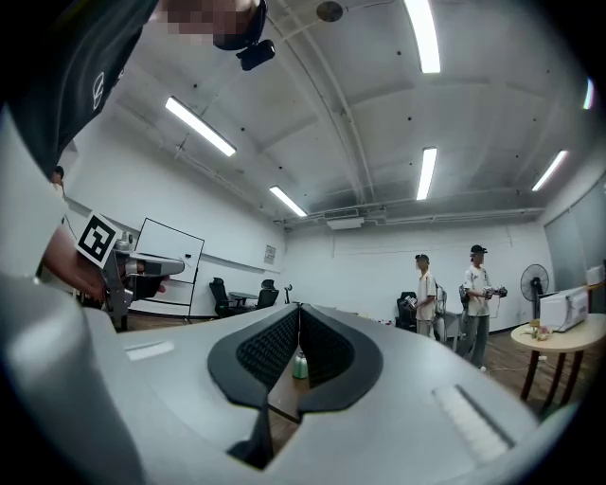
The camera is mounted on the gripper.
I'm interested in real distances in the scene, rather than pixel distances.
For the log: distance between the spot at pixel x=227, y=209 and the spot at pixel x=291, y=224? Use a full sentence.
Measured point to point, the spot at pixel x=227, y=209 and the spot at pixel x=291, y=224 are 2.3 metres apart.

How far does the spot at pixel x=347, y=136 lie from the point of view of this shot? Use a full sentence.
From the lens, the spot at pixel x=347, y=136 is about 2.2 metres away.

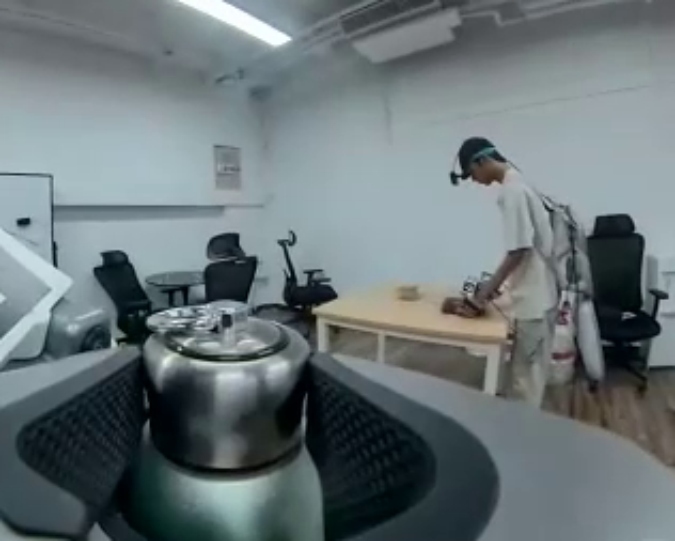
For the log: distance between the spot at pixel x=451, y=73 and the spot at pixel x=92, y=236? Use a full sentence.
Measured point to point, the spot at pixel x=451, y=73 and the spot at pixel x=92, y=236 are 3.9 metres apart.

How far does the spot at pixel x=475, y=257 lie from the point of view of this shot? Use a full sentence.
From the lens, the spot at pixel x=475, y=257 is about 3.3 metres away.

